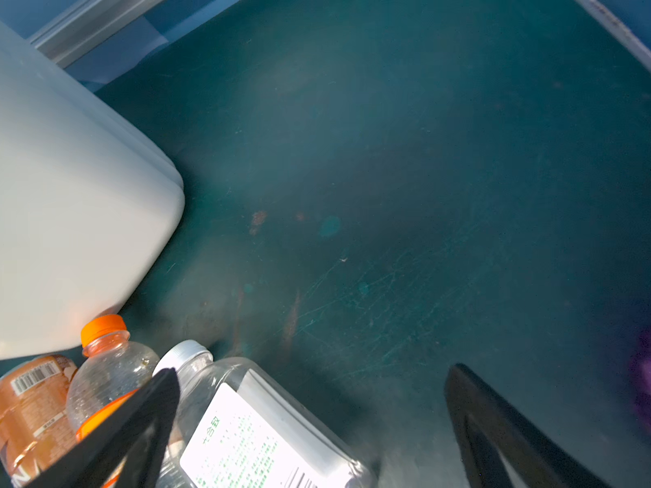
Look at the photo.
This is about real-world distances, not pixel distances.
<question>how far is it the point at x=440, y=258 to the point at x=348, y=100</question>
<answer>A string stretched from the point at x=440, y=258 to the point at x=348, y=100 would measure 15.6cm.</answer>
<question>Looking at this photo, what's the depth of the point at x=313, y=264?</question>
<answer>From where the picture was taken, the point at x=313, y=264 is about 22.4cm away.</answer>
<question>Which has more distance from the camera: the point at x=356, y=190 or the point at x=121, y=442?</question>
<answer>Between the point at x=121, y=442 and the point at x=356, y=190, the one lying at greater depth is the point at x=356, y=190.</answer>
<question>how far is it the point at x=356, y=190 to the point at x=313, y=264</question>
<answer>The real-world distance between the point at x=356, y=190 and the point at x=313, y=264 is approximately 6.8cm.</answer>
<question>From this vantage point, how far off is the point at x=242, y=370?</question>
<answer>From the viewpoint of this photo, the point at x=242, y=370 is 18.7cm away.</answer>
<question>What is the distance between the camera and the point at x=292, y=416?</question>
<answer>Along the camera's viewing axis, the point at x=292, y=416 is 17.0cm out.</answer>
<question>What's nearer the camera in this picture, the point at x=440, y=258 or the point at x=348, y=100?</question>
<answer>Weighing the point at x=440, y=258 against the point at x=348, y=100 for camera distance, the nearer is the point at x=440, y=258.</answer>
<question>how far between the point at x=121, y=442 and the point at x=292, y=416</question>
<answer>The vector from the point at x=121, y=442 to the point at x=292, y=416 has a length of 11.7cm.</answer>
